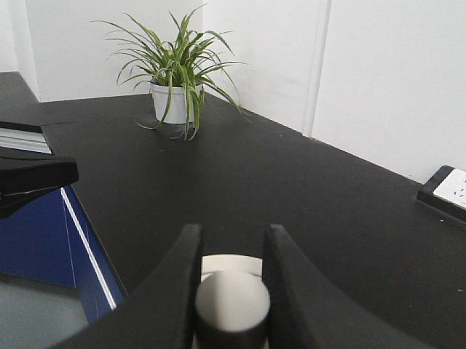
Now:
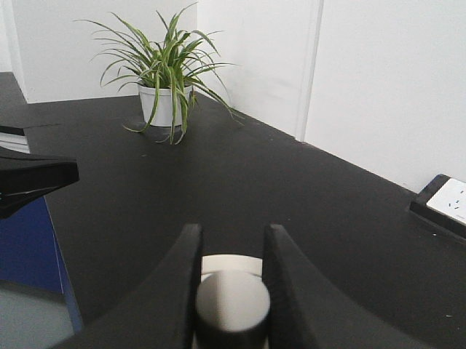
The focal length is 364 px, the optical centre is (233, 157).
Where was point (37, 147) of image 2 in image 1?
[54, 144]
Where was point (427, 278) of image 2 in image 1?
[436, 259]
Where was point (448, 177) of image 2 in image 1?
[452, 168]
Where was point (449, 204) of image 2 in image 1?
[454, 192]
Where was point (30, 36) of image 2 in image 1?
[45, 37]
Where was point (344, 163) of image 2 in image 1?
[351, 157]
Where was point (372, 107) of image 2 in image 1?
[379, 103]
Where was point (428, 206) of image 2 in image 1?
[434, 194]
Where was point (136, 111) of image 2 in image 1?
[149, 109]
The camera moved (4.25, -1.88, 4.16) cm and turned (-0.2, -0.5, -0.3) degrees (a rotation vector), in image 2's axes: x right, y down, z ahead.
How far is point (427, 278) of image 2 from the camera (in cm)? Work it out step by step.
Same point in image 1: (436, 259)
Lens distortion: small
With the camera's turn undone = (436, 259) rotated by (0.2, 0.5, 0.3) degrees = (439, 259)
Disparity in y = 259 − 278 = -19 px
Pixels from centre = 259 − 157 = 102 px
Depth = (focal length × move down − pixels from centre × move ahead) / disparity = (364 × (-1.88) − 102 × 4.16) / (-19) = (-684.32 − 424.32) / (-19) = -1108.64 / (-19) = 58.3 cm
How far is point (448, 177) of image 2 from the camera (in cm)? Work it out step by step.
Same point in image 1: (452, 168)
Lens distortion: small
With the camera's turn undone = (452, 168) rotated by (0.2, 0.5, 0.3) degrees = (456, 168)
Disparity in y = 168 − 177 = -9 px, too small to triangulate
Estimated depth ≈ 76.2 cm
